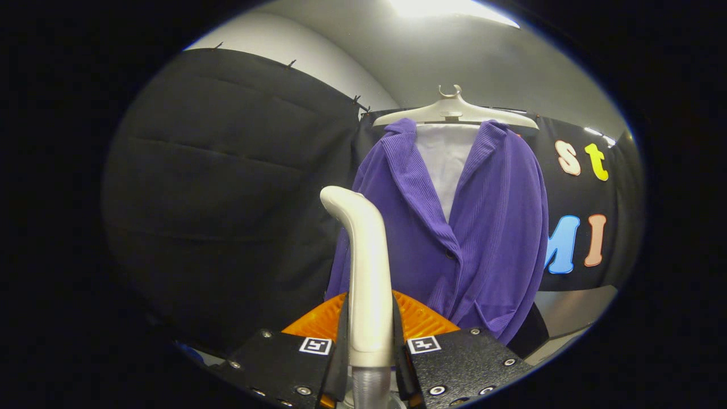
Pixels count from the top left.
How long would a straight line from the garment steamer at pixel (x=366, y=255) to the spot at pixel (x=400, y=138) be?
24.8 cm

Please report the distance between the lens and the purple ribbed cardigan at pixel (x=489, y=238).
21.0 cm

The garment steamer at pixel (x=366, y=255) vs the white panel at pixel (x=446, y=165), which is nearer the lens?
the garment steamer

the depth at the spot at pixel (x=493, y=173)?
22.8 cm

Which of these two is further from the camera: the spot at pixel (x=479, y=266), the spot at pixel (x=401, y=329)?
the spot at pixel (x=479, y=266)

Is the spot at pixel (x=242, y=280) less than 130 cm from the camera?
yes

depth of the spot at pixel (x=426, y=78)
198.2 cm

